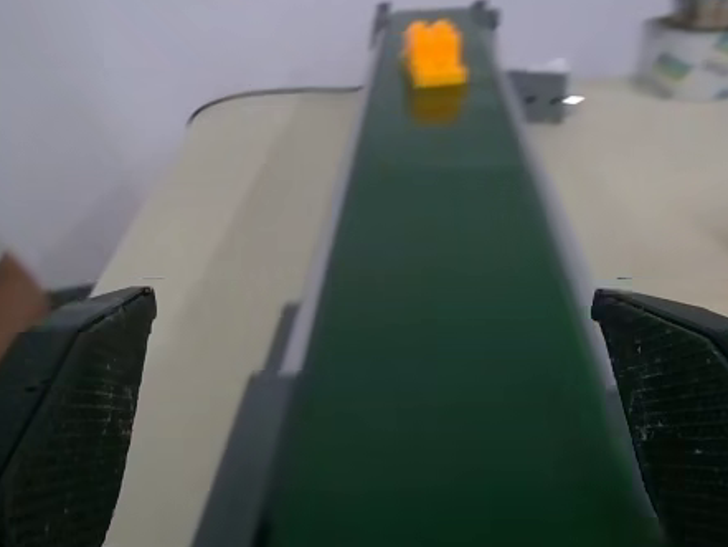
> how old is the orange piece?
Can't tell its age from a photo.
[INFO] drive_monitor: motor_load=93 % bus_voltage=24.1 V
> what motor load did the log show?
93 %
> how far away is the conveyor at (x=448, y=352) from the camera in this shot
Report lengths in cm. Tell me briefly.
Roughly 16.0 centimetres.
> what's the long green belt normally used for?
Moving items along a line
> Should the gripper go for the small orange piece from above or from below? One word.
Above
